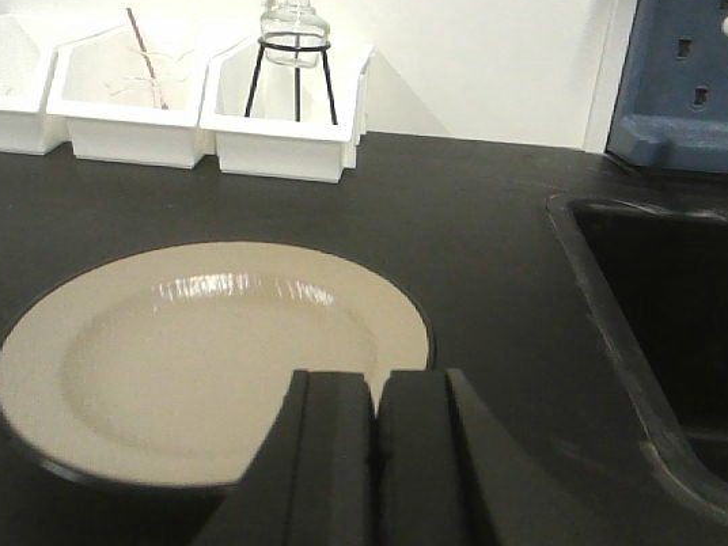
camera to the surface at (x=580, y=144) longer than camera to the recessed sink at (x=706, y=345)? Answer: yes
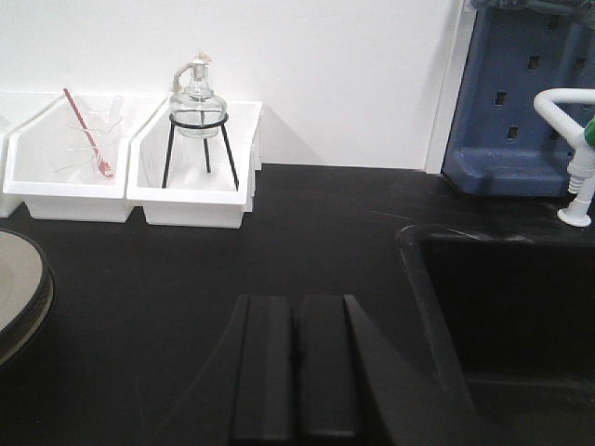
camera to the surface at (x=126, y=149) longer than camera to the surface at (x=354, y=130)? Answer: no
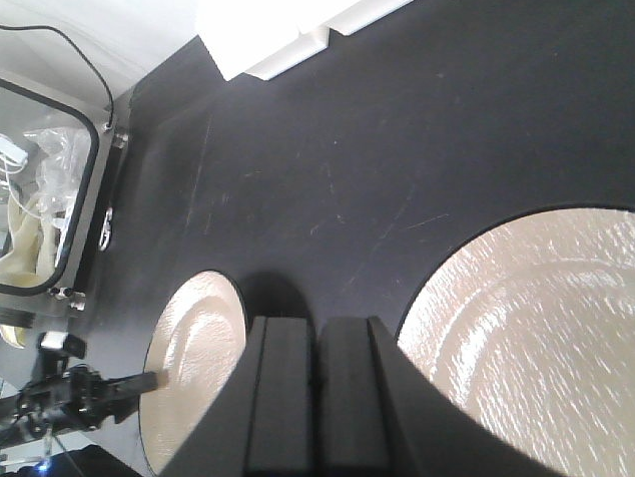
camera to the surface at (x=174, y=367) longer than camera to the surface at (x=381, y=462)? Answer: yes
